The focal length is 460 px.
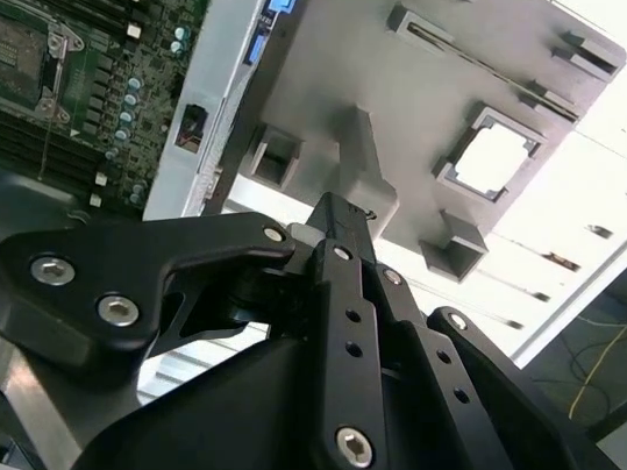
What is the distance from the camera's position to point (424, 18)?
313 mm

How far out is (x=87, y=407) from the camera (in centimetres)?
6.6

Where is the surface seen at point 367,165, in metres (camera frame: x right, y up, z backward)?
(0.029, 0.037, -0.250)

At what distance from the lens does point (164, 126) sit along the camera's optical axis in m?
0.341

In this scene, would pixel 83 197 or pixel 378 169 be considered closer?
pixel 378 169

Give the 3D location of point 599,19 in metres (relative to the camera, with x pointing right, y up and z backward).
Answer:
(0.195, 0.147, -0.315)

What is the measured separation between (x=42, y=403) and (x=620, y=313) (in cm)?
175.3

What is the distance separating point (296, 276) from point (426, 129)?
272mm

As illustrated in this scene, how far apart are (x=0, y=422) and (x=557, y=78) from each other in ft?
1.212

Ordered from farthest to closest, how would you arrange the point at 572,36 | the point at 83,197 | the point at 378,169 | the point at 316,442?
the point at 83,197 > the point at 572,36 > the point at 378,169 > the point at 316,442

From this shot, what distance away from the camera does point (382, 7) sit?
0.311m

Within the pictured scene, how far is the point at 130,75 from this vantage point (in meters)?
0.323

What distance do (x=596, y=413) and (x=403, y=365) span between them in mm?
2046

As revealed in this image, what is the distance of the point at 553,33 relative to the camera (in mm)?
316

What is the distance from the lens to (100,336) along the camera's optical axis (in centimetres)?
6.5

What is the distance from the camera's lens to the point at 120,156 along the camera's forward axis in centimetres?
35.4

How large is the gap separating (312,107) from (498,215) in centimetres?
18.1

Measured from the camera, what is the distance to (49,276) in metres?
0.071

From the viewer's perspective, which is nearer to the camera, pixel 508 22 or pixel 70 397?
pixel 70 397

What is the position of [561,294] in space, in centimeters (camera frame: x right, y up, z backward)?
(23.5, -5.7, -43.7)

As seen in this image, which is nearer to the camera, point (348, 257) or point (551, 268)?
point (348, 257)

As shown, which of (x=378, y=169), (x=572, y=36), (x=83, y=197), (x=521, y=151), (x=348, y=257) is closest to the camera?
(x=348, y=257)

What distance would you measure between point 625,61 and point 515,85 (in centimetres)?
6.6
